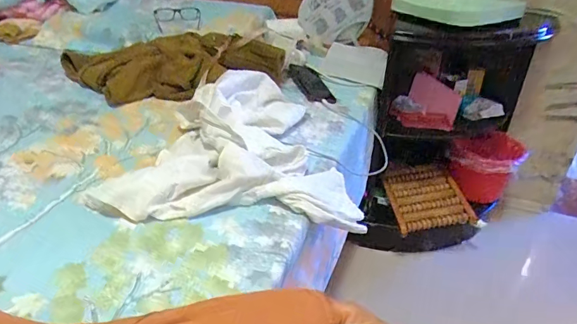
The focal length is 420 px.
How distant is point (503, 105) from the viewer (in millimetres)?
1213

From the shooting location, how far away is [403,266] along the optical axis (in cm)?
136.3

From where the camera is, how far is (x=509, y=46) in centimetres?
109.9

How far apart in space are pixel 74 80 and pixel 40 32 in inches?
14.20

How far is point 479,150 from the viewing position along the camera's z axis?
129.0 cm

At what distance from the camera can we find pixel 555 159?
1.384m

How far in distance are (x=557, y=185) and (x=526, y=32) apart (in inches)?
26.44

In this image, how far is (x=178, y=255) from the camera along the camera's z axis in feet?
1.888

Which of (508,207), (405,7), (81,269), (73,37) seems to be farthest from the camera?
(508,207)

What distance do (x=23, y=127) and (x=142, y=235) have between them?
0.424 meters

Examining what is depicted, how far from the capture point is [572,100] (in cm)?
125.7

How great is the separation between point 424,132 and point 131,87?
0.783 metres

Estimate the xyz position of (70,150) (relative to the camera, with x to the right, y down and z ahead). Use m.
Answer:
(-0.401, -0.022, 0.774)

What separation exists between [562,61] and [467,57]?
288 millimetres

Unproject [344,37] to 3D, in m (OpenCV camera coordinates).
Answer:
(0.174, -0.387, 1.307)

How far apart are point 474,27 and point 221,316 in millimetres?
914

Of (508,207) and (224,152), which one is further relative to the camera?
(508,207)

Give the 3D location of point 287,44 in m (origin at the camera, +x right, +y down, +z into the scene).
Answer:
(-0.002, -0.305, 1.090)

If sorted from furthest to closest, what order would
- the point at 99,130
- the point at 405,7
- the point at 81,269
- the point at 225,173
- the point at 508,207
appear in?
1. the point at 508,207
2. the point at 405,7
3. the point at 99,130
4. the point at 225,173
5. the point at 81,269

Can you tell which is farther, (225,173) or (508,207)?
(508,207)

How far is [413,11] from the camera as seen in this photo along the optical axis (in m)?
1.019

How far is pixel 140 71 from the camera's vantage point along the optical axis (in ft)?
3.239

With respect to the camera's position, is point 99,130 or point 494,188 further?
point 494,188
